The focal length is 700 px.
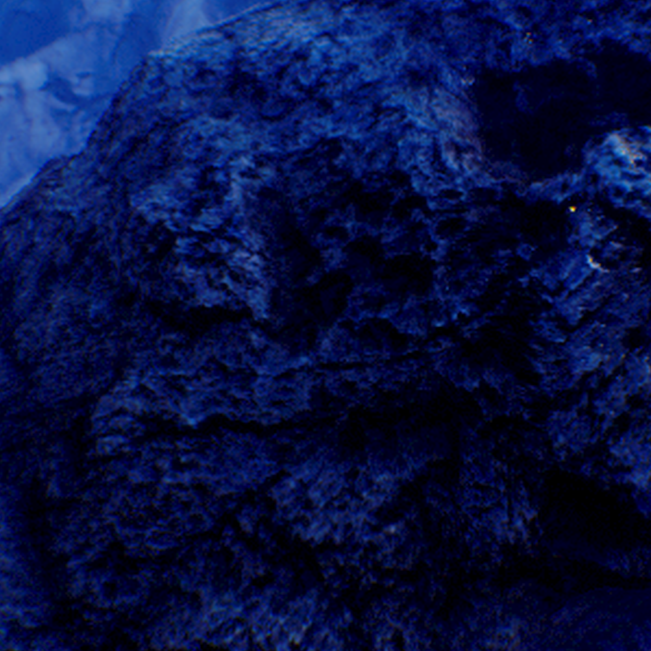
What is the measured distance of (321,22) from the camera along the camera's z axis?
2.48 meters

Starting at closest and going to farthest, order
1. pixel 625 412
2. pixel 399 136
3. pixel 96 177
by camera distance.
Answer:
pixel 625 412
pixel 399 136
pixel 96 177

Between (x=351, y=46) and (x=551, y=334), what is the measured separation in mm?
1268

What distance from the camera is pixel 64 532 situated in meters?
2.13

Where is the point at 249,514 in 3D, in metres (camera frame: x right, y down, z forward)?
(-0.19, 0.51, 1.98)

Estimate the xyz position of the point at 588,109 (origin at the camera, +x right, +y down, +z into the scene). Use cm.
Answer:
(87, -71, 217)

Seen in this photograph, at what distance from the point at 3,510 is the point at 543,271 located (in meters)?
1.73

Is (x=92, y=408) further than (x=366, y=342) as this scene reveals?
Yes

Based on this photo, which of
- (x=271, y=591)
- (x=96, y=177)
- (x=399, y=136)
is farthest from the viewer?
(x=96, y=177)

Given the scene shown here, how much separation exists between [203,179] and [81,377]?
70cm

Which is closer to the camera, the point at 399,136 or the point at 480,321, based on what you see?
the point at 480,321

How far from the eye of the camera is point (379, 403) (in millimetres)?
1960

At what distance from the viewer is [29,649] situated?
2058 millimetres

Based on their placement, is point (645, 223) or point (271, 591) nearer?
point (645, 223)

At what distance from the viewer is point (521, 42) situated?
2.25 metres

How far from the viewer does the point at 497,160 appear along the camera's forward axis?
2.27m

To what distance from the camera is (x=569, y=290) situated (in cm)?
177

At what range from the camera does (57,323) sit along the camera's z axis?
2349 mm

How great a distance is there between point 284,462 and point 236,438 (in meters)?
0.15

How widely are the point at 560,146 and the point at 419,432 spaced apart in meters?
1.06

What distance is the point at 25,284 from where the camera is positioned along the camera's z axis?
2.60m

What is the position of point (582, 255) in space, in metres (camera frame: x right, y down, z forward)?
(0.69, -0.19, 1.78)

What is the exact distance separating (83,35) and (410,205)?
7.16 meters
